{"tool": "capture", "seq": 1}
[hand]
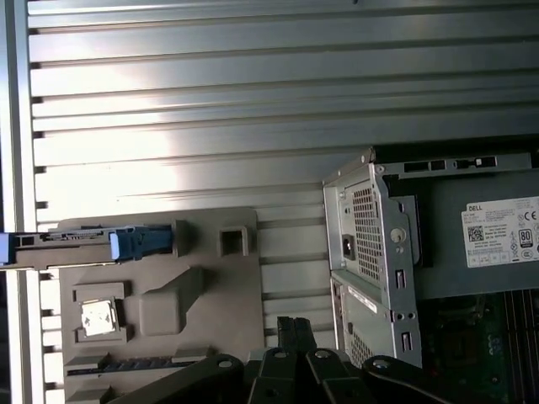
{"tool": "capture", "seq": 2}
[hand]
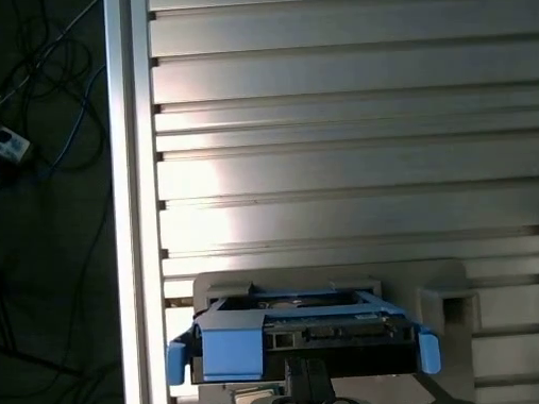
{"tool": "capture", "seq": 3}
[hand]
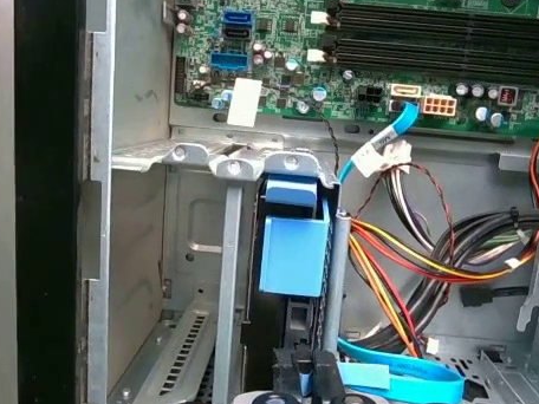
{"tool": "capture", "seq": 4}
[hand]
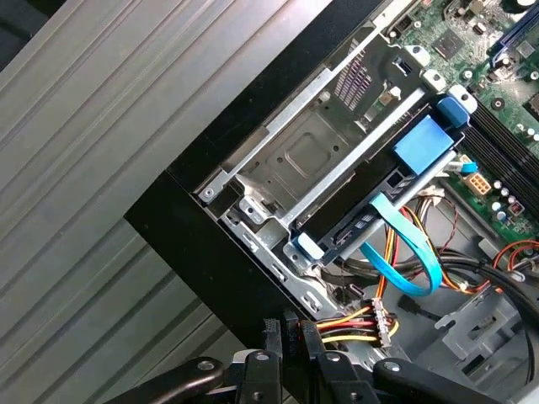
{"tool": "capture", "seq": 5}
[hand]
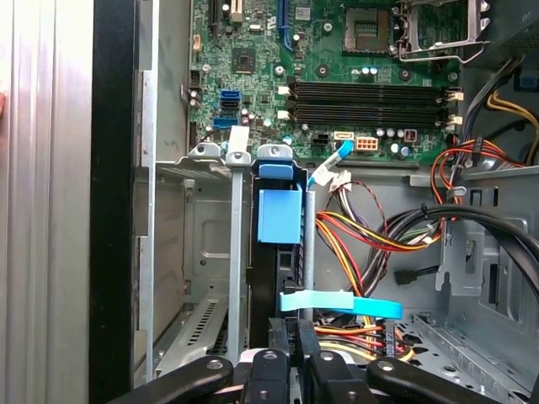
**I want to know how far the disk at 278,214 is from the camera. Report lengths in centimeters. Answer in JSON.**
{"value_cm": 16.3}

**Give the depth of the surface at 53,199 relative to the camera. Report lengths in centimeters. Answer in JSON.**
{"value_cm": 32.3}

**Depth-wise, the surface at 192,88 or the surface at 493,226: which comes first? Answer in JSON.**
{"value": "surface at 493,226"}

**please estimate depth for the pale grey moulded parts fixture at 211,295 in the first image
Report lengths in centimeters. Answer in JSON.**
{"value_cm": 36.5}

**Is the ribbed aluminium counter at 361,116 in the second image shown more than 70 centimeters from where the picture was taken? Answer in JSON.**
{"value": false}

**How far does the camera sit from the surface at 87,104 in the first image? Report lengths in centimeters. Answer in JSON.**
{"value_cm": 37.6}

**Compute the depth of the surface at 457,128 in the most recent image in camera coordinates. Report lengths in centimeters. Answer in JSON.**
{"value_cm": 30.1}

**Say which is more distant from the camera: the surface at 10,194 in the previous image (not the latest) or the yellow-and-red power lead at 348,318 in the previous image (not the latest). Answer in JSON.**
{"value": "surface at 10,194 in the previous image (not the latest)"}

